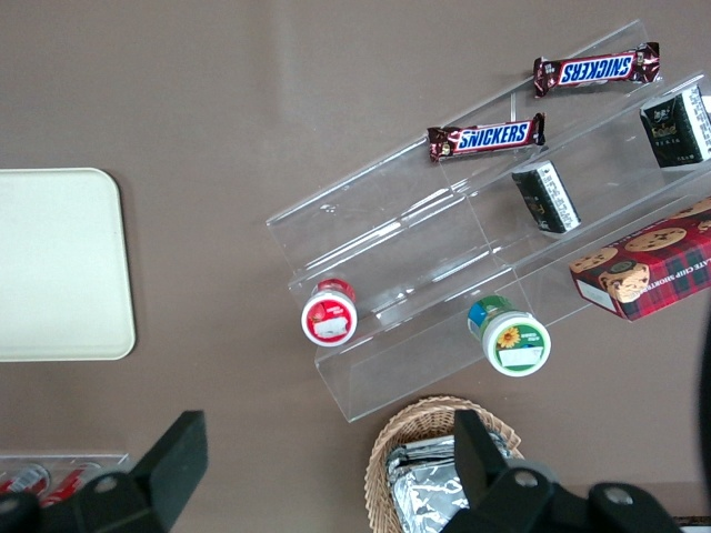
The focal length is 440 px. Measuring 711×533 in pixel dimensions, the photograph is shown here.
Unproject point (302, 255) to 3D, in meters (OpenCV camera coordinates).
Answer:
(-0.079, -0.010, 0.583)

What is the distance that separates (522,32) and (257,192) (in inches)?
15.07

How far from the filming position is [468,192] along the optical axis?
1.862ft

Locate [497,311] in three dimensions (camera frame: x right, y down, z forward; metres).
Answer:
(0.115, 0.041, 0.376)

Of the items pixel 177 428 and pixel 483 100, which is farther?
pixel 483 100

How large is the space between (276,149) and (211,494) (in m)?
0.500

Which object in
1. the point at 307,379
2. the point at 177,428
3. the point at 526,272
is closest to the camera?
the point at 177,428

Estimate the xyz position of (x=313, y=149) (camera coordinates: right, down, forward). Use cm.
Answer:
(-6.2, -14.6, 56.2)

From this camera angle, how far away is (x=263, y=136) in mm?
559

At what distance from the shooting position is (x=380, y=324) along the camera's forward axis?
58.0cm

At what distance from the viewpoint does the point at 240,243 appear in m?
0.582

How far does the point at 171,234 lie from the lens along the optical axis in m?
0.581

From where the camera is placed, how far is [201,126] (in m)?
0.557

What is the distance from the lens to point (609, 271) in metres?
0.385

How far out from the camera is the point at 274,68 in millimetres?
547

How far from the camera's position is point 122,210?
0.576m

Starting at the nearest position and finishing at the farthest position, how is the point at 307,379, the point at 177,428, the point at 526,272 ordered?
1. the point at 177,428
2. the point at 526,272
3. the point at 307,379

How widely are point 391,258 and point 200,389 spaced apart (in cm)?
32.3

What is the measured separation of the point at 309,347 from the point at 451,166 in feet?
1.011

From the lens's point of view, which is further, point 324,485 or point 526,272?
point 324,485

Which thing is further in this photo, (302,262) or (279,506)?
(279,506)

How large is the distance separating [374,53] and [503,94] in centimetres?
16.8

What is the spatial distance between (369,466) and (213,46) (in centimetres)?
57.8
